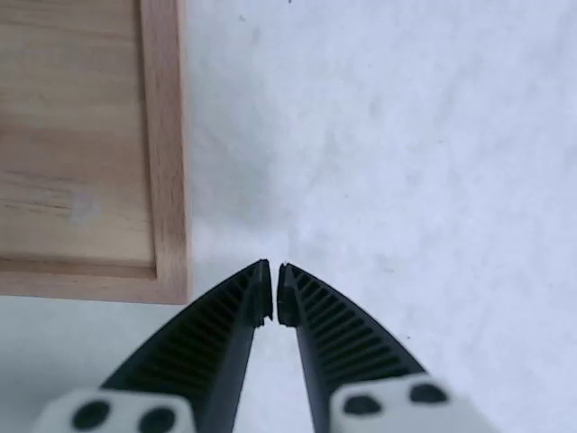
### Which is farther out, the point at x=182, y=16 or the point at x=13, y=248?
The point at x=13, y=248.

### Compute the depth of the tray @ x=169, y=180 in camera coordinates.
0.135 m.

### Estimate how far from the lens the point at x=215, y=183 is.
0.139 m.

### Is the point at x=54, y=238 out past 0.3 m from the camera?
No.

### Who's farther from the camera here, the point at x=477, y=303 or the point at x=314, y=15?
The point at x=477, y=303.

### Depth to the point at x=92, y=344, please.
0.166 m.

